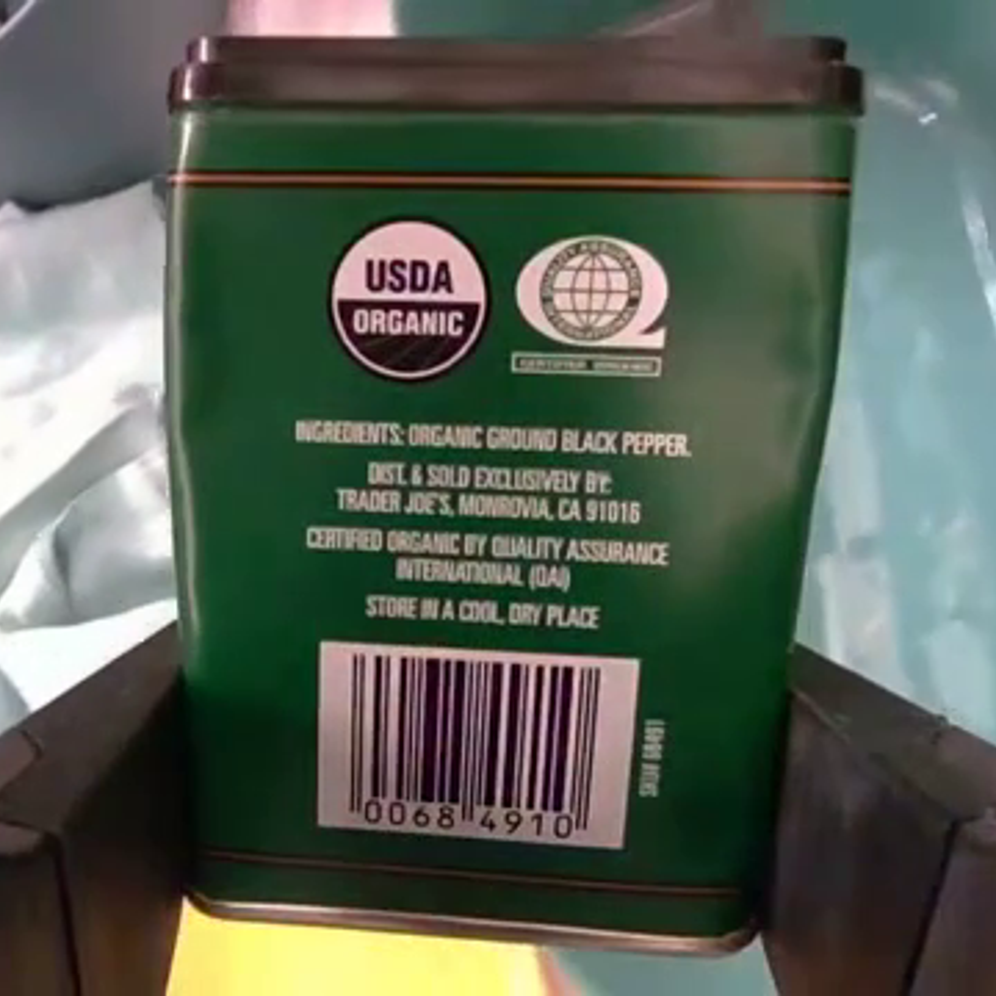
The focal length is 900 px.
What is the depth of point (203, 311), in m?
0.08
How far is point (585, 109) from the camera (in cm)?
7.0
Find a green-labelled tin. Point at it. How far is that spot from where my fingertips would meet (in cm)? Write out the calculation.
Where the fingertips would meet: pixel (454, 662), depth ≈ 11.0 cm
Green-labelled tin: pixel (510, 233), depth ≈ 7.2 cm
Ahead = object depth − fingertip depth = 7.2 − 11.0 = -3.8 cm
Right of the fingertips ≈ 0.1 cm
Down from the fingertips ≈ -4.1 cm
Distance = √(ahead² + right² + down²) = √((-3.8)² + 0.1² + (-4.1)²) = 5.6 cm
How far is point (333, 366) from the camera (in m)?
0.08
